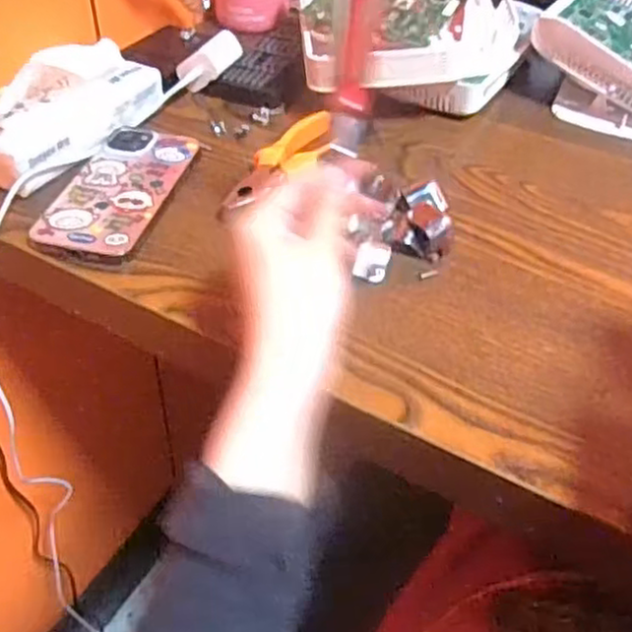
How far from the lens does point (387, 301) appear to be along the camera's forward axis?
42.4cm

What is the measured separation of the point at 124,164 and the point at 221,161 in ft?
0.228

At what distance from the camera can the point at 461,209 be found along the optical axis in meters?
0.490

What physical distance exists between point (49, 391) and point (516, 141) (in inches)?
18.18

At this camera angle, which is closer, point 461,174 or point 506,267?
point 506,267

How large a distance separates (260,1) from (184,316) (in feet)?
1.249

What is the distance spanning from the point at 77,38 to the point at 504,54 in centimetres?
34.3

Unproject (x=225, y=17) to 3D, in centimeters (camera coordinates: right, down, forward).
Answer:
(-8.6, -28.3, 67.3)

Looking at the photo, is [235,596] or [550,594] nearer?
[235,596]

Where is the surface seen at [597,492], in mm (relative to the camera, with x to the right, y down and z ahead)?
(130, 82, 341)

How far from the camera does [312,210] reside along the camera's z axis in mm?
351

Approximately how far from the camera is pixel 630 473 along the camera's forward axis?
0.349 meters

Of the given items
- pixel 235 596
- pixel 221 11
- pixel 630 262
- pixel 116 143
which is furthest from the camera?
pixel 221 11

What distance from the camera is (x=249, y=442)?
0.310m

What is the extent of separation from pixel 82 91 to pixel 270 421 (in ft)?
1.033

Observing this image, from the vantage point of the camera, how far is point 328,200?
13.96 inches

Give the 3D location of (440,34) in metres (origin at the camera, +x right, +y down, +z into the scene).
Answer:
(0.091, -0.206, 0.527)

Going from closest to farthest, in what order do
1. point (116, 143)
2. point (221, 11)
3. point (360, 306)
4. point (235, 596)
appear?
point (235, 596)
point (360, 306)
point (116, 143)
point (221, 11)

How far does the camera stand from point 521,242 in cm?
46.9

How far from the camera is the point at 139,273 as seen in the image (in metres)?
0.438

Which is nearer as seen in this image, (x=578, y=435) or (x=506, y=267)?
(x=578, y=435)

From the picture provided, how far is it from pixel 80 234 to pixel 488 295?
10.04 inches

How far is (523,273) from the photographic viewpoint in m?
0.449
